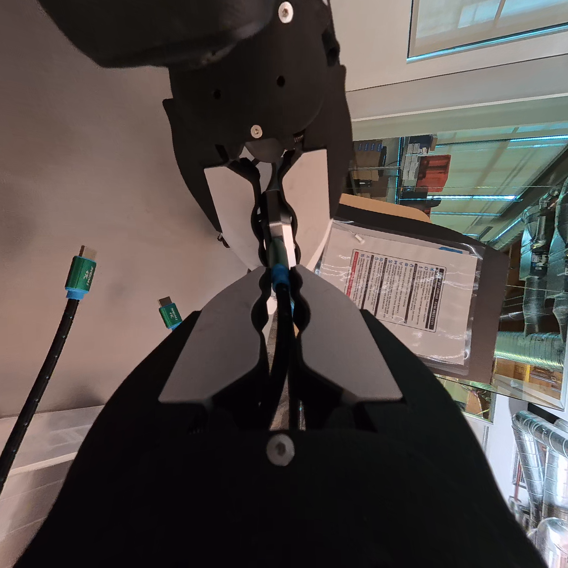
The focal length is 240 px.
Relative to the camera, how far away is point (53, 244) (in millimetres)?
221

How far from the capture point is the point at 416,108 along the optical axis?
8.731 feet

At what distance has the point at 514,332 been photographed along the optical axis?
3.739 meters

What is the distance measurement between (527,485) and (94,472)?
13.504 ft

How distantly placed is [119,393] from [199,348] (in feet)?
0.077

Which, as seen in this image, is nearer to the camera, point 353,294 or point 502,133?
point 353,294

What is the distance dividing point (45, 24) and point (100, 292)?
0.232 m

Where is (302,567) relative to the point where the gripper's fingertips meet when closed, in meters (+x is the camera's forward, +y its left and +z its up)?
(-0.108, -0.004, -0.051)

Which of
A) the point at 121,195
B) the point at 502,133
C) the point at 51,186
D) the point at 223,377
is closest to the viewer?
the point at 223,377

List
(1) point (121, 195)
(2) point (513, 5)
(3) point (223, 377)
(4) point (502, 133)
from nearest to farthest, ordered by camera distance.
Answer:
1. (3) point (223, 377)
2. (1) point (121, 195)
3. (2) point (513, 5)
4. (4) point (502, 133)

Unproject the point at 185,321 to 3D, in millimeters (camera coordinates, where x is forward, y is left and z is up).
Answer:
(90, 37, -14)

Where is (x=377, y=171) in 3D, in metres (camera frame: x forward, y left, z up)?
(3.468, -1.354, 1.642)

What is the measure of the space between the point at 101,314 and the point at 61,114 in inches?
7.62

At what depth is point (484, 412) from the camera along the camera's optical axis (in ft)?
10.341

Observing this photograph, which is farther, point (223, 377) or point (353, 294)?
point (353, 294)

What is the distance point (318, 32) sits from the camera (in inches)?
3.82

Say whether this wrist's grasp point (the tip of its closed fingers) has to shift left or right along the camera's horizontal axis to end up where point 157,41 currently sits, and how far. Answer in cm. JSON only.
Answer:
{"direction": "left", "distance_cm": 2.2}

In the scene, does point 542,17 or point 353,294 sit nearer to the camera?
point 353,294

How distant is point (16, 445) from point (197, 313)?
0.142 meters

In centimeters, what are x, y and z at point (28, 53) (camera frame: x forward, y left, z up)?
(18.8, 20.2, 18.2)

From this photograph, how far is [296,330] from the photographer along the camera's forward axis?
0.336 metres

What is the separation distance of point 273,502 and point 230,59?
0.490 feet

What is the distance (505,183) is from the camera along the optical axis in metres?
4.126

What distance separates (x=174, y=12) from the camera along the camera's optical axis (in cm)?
4.0

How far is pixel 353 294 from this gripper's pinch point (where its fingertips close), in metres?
0.352

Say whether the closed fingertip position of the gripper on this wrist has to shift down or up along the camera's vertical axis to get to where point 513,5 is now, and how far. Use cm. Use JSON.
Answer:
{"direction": "up", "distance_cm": 238.4}

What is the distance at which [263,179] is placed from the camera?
51.0 centimetres
